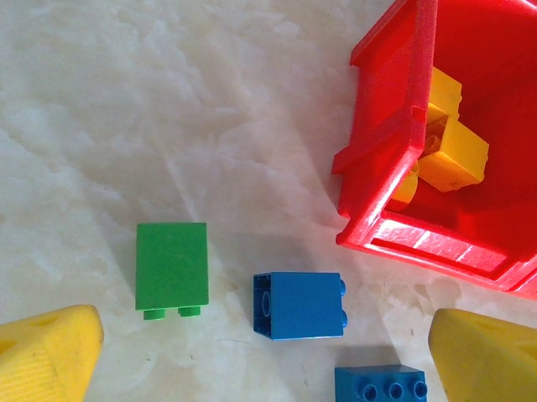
Prompt: To guard the green brick at (172, 266) against a sideways collision with the blue brick at (299, 304), on which side of the green brick at (172, 266) should a bumper go, left or right?
Response: Right

Prompt: If the arm must grab whichever item is horizontally nearer the right edge of the image, which does it take, the green brick at (172, 266) or the blue brick at (299, 304)?
Response: The blue brick

